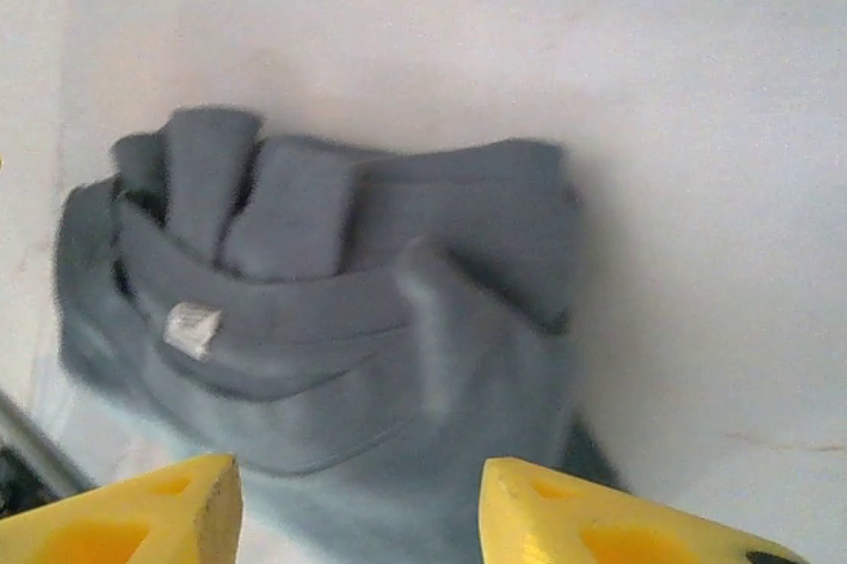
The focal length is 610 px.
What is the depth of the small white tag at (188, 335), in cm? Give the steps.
Real size ≈ 1.9 cm
Opposite edges: (183, 352), (198, 307)
Size in pixels = √((198 − 183)² + (352 − 307)²) = 47 px
Depth = focal length × real size ÷ size in pixels = 610 × 1.9 ÷ 47 = 24.7 cm
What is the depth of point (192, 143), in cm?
25.7
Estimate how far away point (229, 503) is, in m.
0.087
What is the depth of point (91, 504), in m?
0.073
